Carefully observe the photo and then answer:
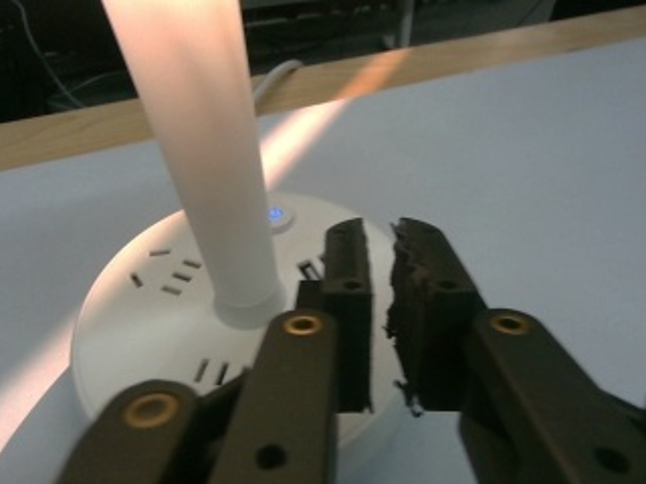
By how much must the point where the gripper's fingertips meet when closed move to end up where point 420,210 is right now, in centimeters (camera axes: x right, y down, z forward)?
(3.6, -2.4, 11.0)

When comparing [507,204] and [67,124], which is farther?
[67,124]

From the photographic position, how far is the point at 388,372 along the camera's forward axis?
131mm

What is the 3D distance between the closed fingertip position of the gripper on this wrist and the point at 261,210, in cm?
3.5

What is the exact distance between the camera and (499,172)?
24.3 cm

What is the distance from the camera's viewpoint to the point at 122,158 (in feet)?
0.86

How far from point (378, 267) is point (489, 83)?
0.724ft

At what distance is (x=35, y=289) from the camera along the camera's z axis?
0.642ft

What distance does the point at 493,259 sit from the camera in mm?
200

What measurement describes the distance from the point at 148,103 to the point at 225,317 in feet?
0.24

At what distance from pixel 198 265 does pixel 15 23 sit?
159.7 cm

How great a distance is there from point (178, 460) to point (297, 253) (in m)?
0.12

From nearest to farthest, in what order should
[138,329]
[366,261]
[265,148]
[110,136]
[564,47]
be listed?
[366,261] → [138,329] → [265,148] → [110,136] → [564,47]

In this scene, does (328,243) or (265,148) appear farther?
(265,148)

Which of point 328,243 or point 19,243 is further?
point 19,243

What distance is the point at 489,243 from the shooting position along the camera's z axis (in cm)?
20.6

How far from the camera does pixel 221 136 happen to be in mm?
95

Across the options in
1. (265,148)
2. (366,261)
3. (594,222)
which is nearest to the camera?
(366,261)

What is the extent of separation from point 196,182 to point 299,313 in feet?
0.15

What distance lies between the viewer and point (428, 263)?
0.275 ft

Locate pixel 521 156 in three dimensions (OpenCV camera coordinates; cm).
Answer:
(11.7, -5.1, 25.3)

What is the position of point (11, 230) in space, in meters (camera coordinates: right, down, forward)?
(-0.154, -0.005, 0.221)

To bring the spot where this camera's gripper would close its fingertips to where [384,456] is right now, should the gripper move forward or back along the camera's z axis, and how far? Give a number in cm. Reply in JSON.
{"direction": "forward", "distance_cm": 2.9}

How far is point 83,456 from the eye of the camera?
0.168ft

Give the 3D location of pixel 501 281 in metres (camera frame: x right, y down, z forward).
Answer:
(0.079, 0.017, 0.191)

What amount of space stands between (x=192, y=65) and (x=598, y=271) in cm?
19.1

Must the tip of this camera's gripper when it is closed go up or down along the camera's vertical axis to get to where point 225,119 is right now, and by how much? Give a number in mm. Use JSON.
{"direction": "up", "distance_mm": 33}
